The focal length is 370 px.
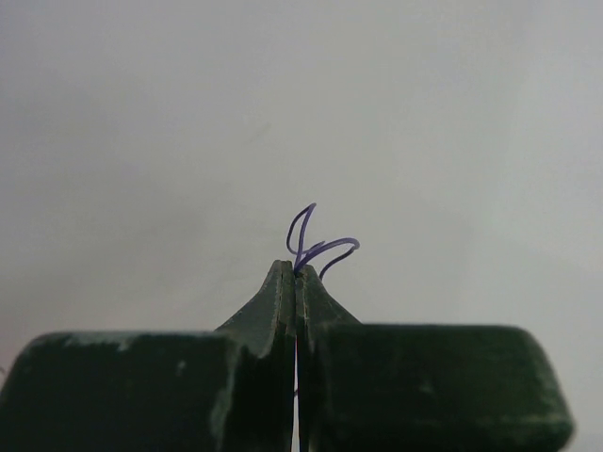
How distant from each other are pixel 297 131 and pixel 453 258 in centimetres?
16.5

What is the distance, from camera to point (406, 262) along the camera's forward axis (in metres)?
0.300

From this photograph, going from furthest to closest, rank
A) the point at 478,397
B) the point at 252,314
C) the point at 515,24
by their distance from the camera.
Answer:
the point at 515,24
the point at 252,314
the point at 478,397

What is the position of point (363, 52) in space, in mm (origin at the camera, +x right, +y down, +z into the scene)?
(37, -106, 222)

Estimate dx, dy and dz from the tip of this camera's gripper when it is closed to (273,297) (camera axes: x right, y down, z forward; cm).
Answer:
(-0.5, 0.1, -4.4)

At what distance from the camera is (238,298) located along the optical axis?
0.304 m

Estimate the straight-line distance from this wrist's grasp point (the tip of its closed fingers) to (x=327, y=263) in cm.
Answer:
14.8

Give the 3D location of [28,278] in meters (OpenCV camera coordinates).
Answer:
(-0.211, 0.039, 0.281)

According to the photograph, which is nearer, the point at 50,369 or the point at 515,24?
the point at 50,369

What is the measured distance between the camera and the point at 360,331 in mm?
34

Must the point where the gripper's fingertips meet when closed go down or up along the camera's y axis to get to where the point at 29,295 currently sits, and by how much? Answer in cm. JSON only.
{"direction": "down", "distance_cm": 3.5}

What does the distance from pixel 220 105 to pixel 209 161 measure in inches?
1.47

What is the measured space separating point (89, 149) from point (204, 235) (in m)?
0.094

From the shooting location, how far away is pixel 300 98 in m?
0.232

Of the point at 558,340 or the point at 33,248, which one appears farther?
the point at 558,340

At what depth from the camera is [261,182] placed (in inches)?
10.12

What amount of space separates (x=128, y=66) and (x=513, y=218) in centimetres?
29.2

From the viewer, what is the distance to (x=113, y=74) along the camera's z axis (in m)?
0.217

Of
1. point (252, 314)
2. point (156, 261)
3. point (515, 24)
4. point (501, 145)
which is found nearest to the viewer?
point (252, 314)

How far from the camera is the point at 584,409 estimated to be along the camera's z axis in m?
0.414

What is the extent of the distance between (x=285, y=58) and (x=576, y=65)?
7.44 inches

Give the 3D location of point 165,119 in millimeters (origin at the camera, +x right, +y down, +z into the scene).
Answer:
(-86, -69, 231)

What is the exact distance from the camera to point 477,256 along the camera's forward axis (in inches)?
11.91

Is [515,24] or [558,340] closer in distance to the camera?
[515,24]

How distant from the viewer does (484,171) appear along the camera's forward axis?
0.268m

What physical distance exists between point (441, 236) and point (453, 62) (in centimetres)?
12.7

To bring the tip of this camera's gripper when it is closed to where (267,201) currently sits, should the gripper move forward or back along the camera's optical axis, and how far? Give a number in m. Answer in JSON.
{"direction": "forward", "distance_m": 0.115}
